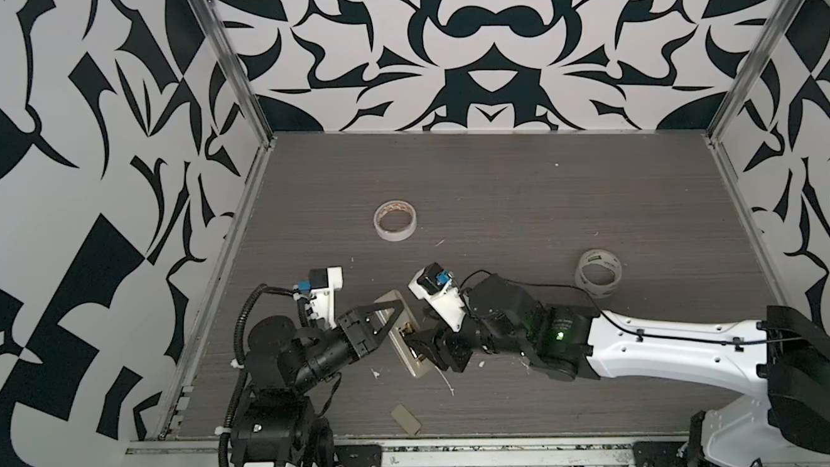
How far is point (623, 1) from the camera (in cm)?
99.8
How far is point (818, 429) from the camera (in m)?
0.429
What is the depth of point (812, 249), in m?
0.943
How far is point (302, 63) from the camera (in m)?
1.108
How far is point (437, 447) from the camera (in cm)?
78.8
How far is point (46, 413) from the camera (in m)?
0.622
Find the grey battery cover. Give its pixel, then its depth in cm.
(399, 413), 81.1 cm
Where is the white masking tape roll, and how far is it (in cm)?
(394, 220), 105.2 cm
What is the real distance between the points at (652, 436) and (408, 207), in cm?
63.1
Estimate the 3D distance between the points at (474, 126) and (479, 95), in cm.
10.5
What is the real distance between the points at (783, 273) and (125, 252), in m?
1.278
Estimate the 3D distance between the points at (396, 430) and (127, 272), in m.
0.520
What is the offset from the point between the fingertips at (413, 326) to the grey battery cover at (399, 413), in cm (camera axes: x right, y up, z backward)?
-3.4, -17.4, -8.3
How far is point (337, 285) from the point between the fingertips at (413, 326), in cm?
13.1
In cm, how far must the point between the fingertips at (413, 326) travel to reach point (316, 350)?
14.7
